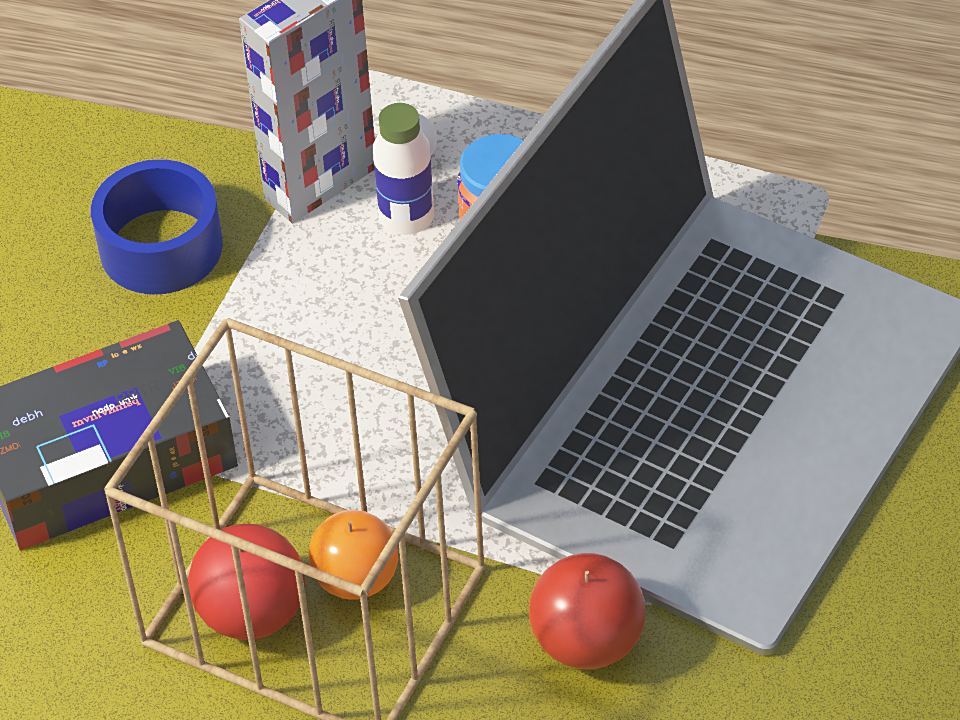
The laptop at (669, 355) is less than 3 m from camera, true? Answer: Yes.
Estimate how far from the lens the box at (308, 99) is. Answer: Roughly 1.97 m.
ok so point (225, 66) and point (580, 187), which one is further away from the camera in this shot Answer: Point (225, 66), I'd say.
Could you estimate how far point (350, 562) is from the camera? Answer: Estimated at 1.80 m.
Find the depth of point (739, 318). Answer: That's 1.97 m.
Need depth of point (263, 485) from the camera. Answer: It's about 1.89 m away.
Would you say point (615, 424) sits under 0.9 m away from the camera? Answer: No.
